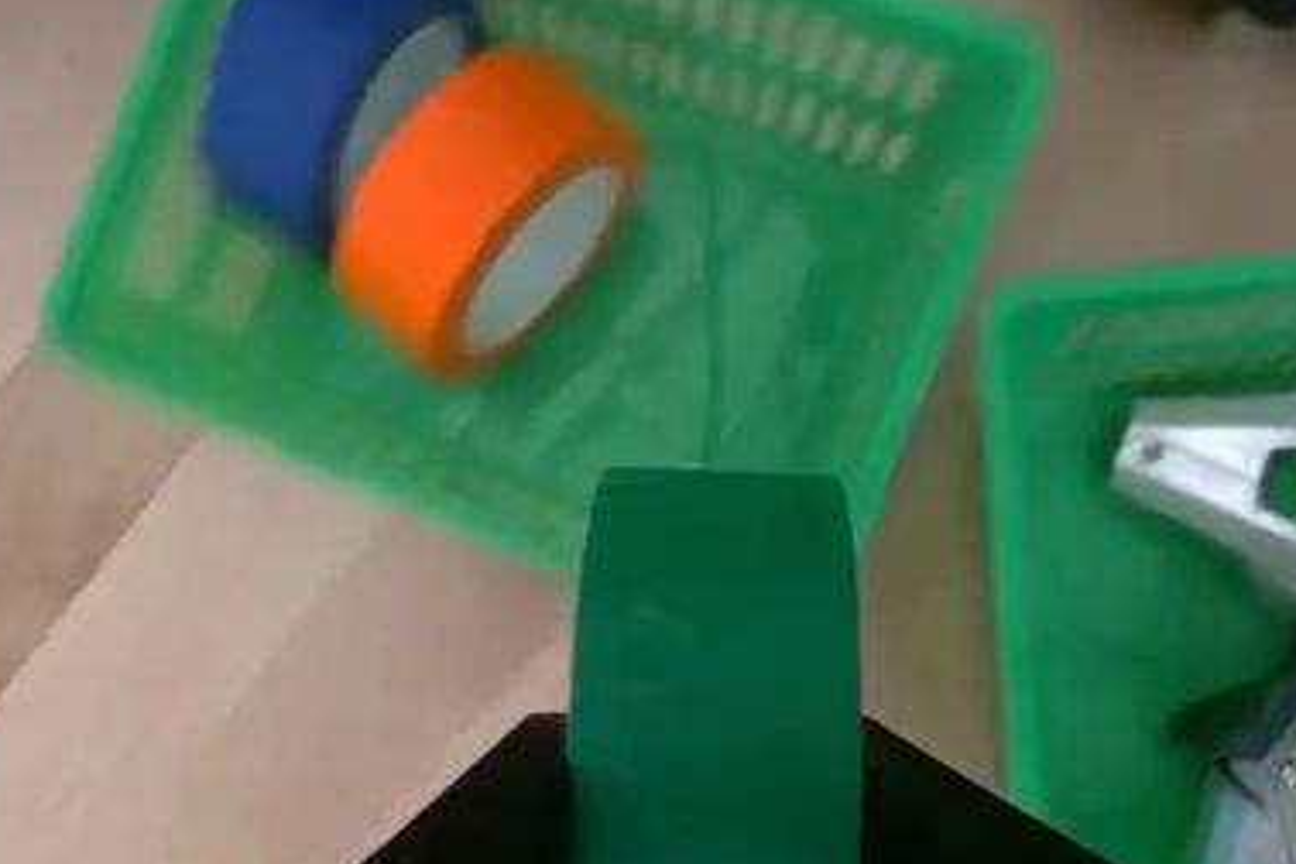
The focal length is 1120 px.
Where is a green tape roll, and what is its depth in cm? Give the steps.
Position in the image: (708, 738)
Edges: (566, 760), (860, 771)
Size in pixels = √((860 - 566)² + (771 - 760)²) = 294 px
True size ≈ 2.4 cm
Distance = focal length · true size / size in pixels = 1120 · 2.4 / 294 = 9.1 cm
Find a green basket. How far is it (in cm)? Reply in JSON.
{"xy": [865, 245], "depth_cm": 23.7}
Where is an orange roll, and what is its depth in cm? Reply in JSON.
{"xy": [492, 156], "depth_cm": 18.7}
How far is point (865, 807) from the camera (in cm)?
9.0
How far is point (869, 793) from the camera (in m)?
0.090
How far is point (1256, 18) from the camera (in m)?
0.211
